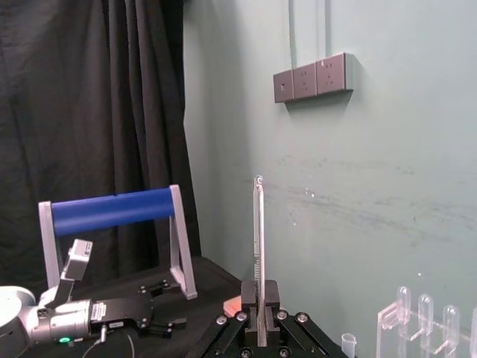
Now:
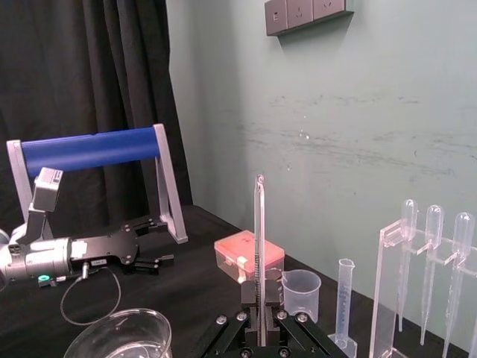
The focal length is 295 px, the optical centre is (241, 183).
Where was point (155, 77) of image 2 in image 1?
[171, 136]
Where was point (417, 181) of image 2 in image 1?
[417, 246]
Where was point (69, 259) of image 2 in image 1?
[89, 321]
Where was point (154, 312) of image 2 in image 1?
out of view
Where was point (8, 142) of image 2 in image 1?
[40, 204]
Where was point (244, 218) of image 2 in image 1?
[251, 267]
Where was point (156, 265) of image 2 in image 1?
[169, 328]
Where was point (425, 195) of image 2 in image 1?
[426, 259]
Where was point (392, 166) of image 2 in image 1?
[393, 230]
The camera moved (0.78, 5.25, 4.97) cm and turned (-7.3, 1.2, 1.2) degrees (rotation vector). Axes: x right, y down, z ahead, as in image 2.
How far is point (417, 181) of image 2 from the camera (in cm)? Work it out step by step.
Same point in image 1: (417, 246)
Lens distortion: small
Corrected for the turn = (417, 246) rotated by (7.3, -1.2, -1.2) degrees = (407, 204)
Parallax in y = 204 − 181 = 23 px
Pixels from centre = 204 − 183 = 21 px
Depth = (focal length × move down − pixels from centre × move ahead) ÷ parallax = (295 × 5.25 − 21 × 4.97) ÷ 23 = (1548.75 − 104.37) ÷ 23 = 1444.38 ÷ 23 = 62.8 cm
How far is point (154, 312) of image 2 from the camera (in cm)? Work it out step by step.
Same point in image 1: out of view, so can't triangulate
Depth by eye ≈ 30.9 cm
